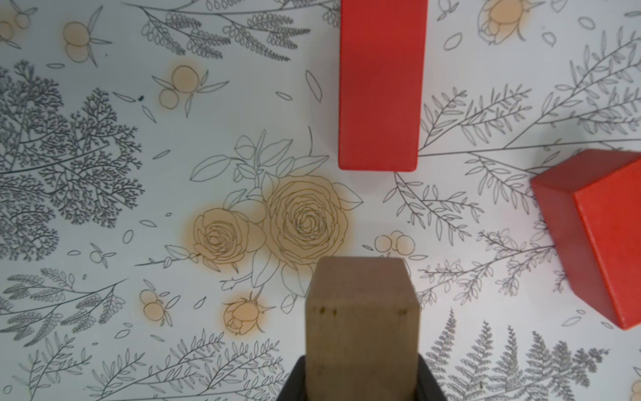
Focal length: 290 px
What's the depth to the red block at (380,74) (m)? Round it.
Around 0.10 metres.
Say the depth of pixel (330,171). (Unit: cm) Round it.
13 centimetres, roughly.
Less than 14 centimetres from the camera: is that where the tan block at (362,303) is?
Yes.
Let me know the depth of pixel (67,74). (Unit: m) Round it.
The depth is 0.14 metres.
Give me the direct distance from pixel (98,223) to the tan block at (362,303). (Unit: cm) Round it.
roughly 14 centimetres
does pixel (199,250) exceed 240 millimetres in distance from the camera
No.
